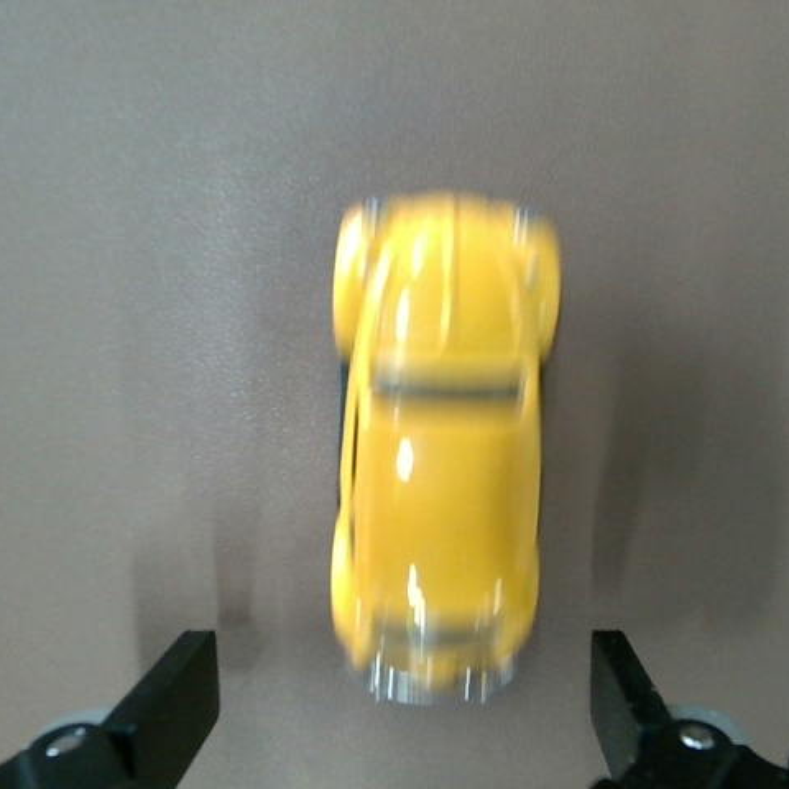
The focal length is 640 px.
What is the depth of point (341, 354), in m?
0.14
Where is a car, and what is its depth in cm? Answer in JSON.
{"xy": [442, 442], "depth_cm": 11.8}
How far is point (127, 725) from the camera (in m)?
0.11
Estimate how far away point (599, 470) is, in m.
0.16
